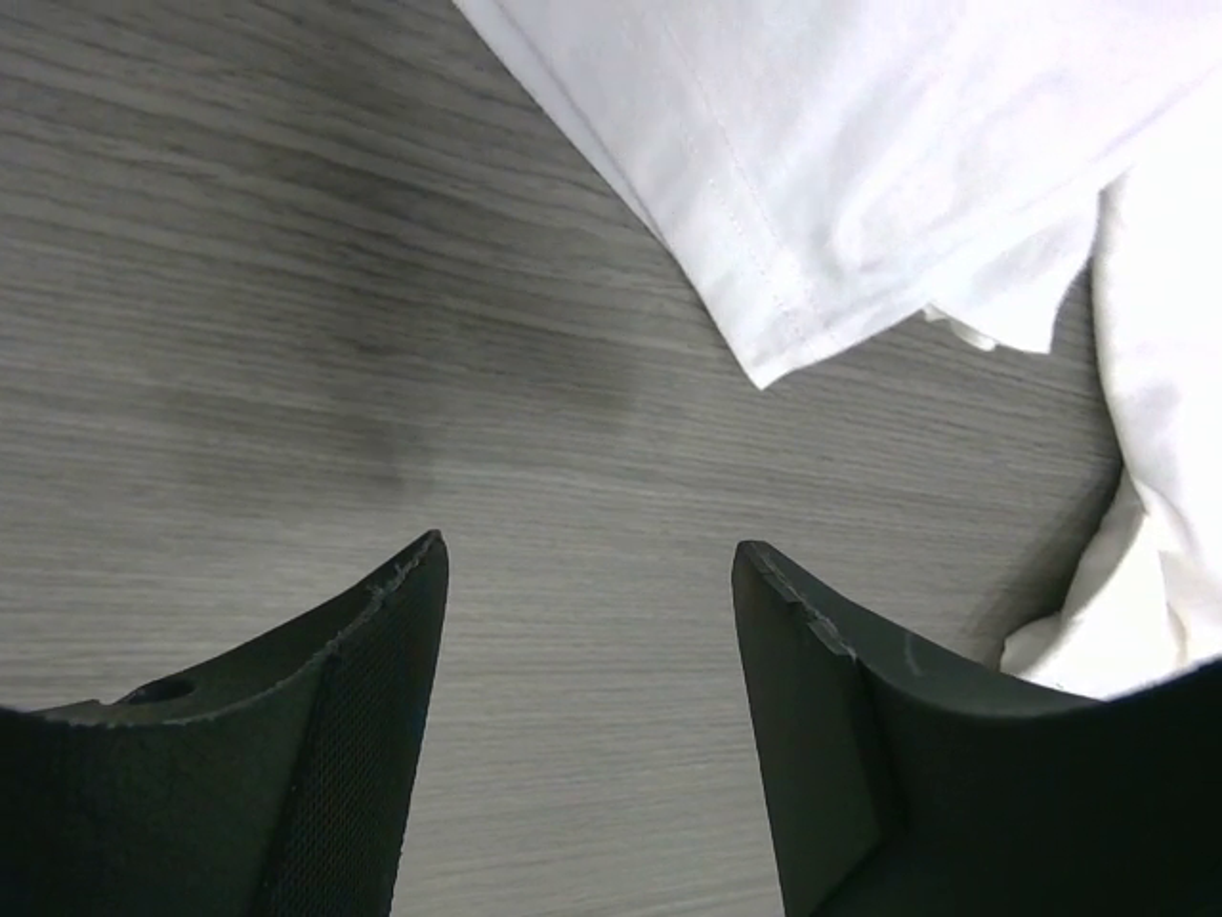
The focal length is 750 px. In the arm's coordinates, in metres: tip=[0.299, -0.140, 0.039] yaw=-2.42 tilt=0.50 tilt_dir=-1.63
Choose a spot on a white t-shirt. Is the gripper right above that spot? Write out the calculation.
White t-shirt: at (860, 172)
Where the gripper would land: (550, 480)
Gap right in the picture ≈ 0.060 m
Gap up in the picture ≈ 0.066 m
Picture right, in the arm's axes = (cos(yaw), sin(yaw)) = (cos(-2.42), sin(-2.42)) = (-0.751, -0.661)
Picture up, in the arm's axes = (-sin(yaw), cos(yaw)) = (0.661, -0.751)
Move = gap right × picture right + gap up × picture up = 0.060 × (-0.751, -0.661) + 0.066 × (0.661, -0.751) = (-0.001, -0.089) m
Target = tip + move = (0.299, -0.140) + (-0.001, -0.089) = (0.298, -0.229) m
Length of the move = √((-0.001)² + (-0.089)²) = 0.089 m
Lined up (within 0.02 m)? 0.089 ≥ 0.02, so no
